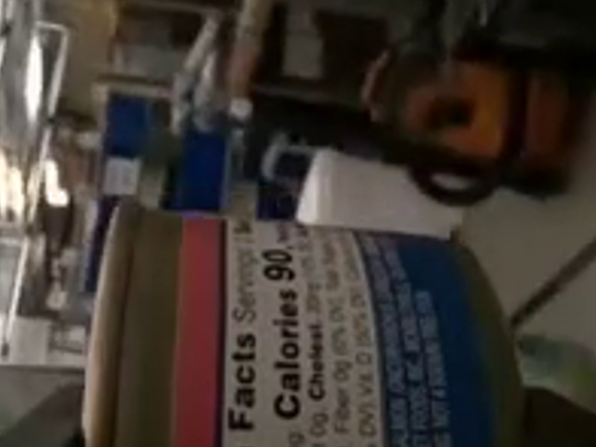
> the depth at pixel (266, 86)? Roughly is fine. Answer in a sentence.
Pixel (266, 86) has a depth from the camera of 344 cm.
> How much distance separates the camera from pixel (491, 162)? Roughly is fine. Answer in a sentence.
Seen from the camera, pixel (491, 162) lies at a depth of 296 cm.
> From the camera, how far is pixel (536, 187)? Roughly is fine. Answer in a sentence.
Relative to the camera, pixel (536, 187) sits at a depth of 296 cm.
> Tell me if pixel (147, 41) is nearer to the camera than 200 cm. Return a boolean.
false
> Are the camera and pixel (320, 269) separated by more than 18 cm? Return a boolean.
false
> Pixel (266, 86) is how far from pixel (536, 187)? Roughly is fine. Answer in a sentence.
The distance from pixel (536, 187) to pixel (266, 86) is 101 cm.
